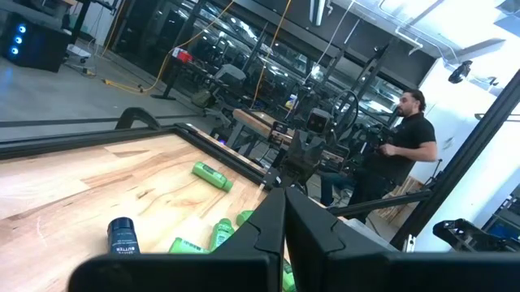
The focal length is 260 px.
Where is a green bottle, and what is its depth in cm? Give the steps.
Pixel: (203, 170)
Endpoints: (194, 165), (231, 187)
Span in the image = √((231 − 194)² + (187 − 165)²) = 43 px
True span ≈ 9.9 cm
Distance from the camera = focal length × true span / span in the image = 260 × 9.9 / 43 = 59.9 cm
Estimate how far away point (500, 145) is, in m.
3.430
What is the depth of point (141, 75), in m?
4.826
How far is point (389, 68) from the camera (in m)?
4.356
